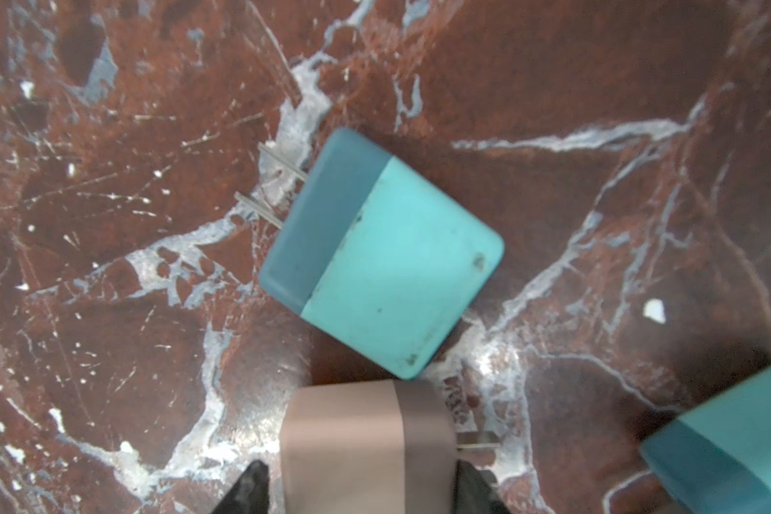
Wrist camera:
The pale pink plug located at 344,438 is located 1.7 cm from the end effector's fingertips.
